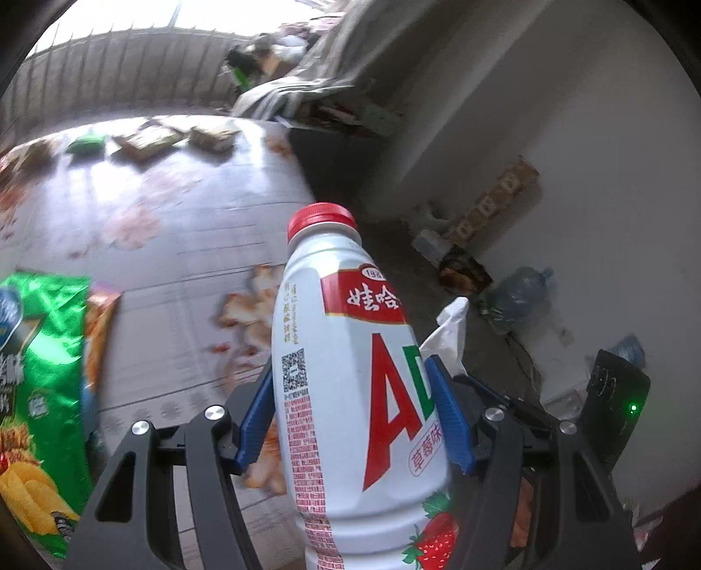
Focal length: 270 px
pixel column 424, row 91 distance from viewpoint: 96.2 cm.
pixel column 201, row 97 behind pixel column 257, row 322 (depth): 107.9 cm.
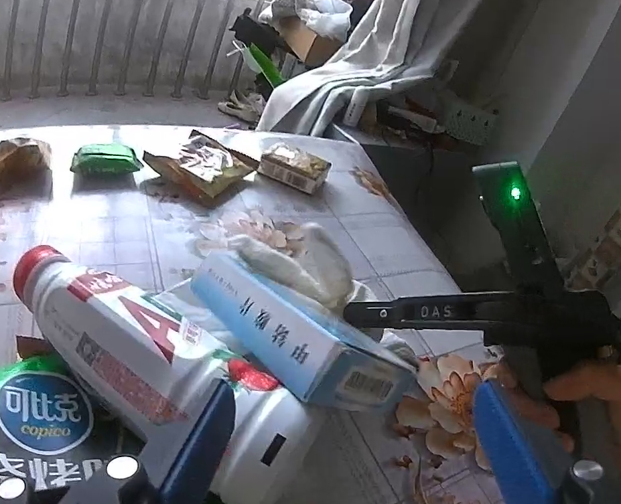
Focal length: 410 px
pixel column 311, row 19 distance from viewpoint: 128.4 cm.
pixel column 486, row 104 behind pixel column 372, row 241 (depth): 74.7 cm.
